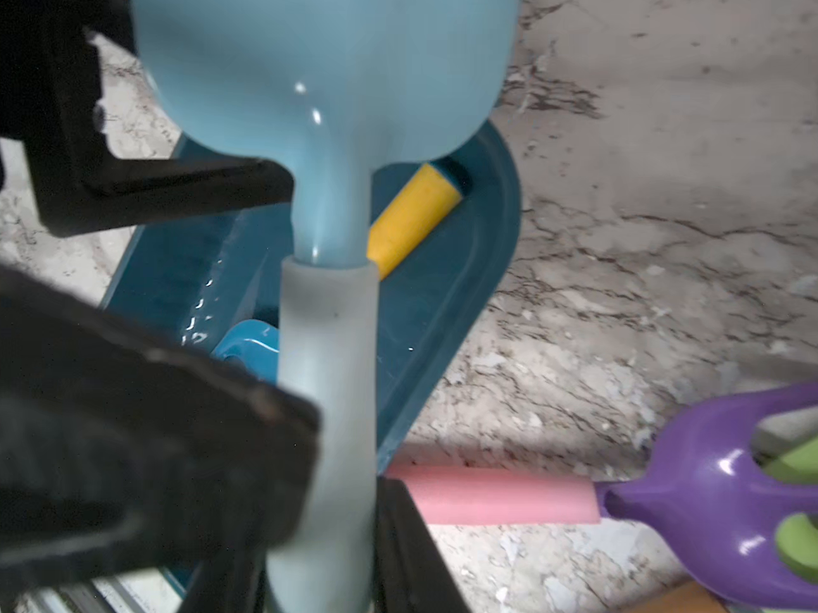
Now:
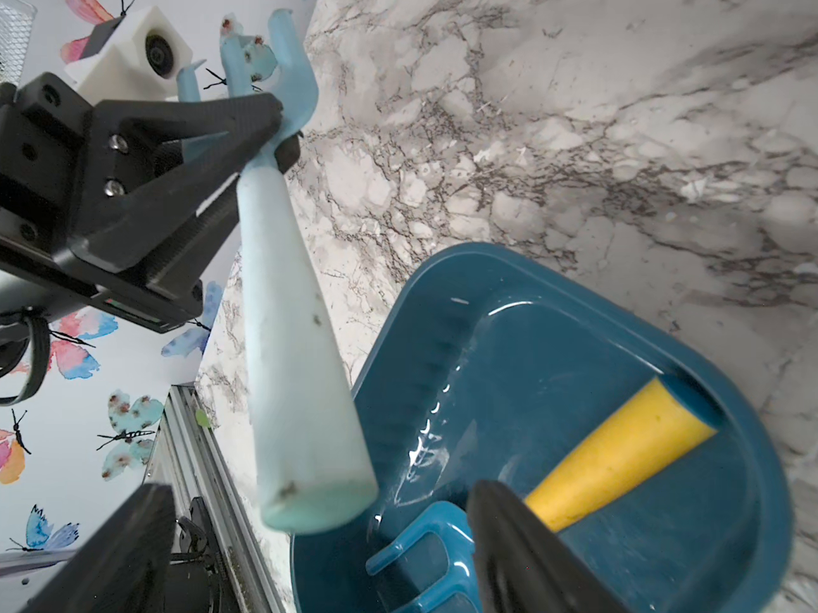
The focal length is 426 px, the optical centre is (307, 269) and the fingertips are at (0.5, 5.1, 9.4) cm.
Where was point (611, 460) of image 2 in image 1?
[391, 234]
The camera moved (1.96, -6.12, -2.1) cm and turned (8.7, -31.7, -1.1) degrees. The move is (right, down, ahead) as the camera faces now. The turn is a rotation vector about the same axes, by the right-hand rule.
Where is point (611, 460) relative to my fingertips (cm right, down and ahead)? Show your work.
Match in image 1: (391, 234)
Lens distortion: small, but non-square pixels can throw off triangulation
Estimated depth ≈ 18.2 cm
Right of the camera ≈ 13.0 cm
Down from the camera ≈ 7.7 cm
From the fingertips = (right, down, depth) - fingertips = (13.0, 7.7, 18.2) - (0.5, 5.1, 9.4) = (12.5, 2.6, 8.8) cm
Between the fingers? no
